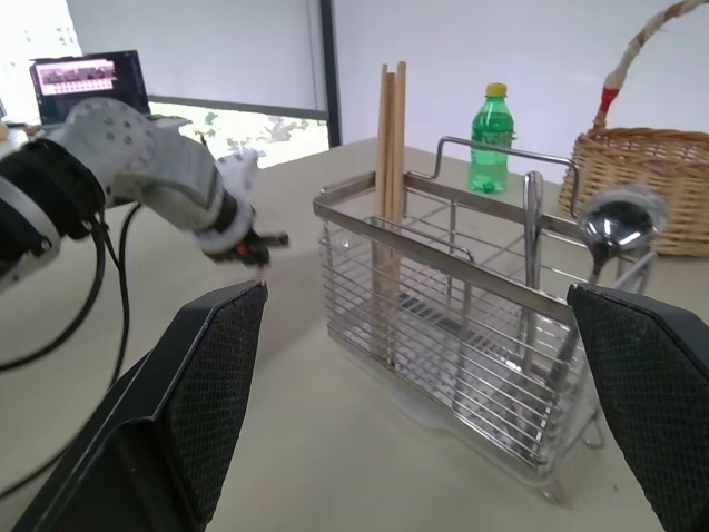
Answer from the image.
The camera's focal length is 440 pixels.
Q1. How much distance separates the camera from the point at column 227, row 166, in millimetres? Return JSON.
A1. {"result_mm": 400}

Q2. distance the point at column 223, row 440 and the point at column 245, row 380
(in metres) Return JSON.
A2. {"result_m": 0.014}

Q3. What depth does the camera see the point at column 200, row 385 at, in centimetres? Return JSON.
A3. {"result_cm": 6.6}

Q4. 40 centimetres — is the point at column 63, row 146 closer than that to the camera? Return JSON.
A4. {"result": true}

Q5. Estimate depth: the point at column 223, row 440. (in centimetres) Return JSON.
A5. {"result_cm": 7.4}

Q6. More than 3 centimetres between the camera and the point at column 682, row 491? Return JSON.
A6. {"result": true}

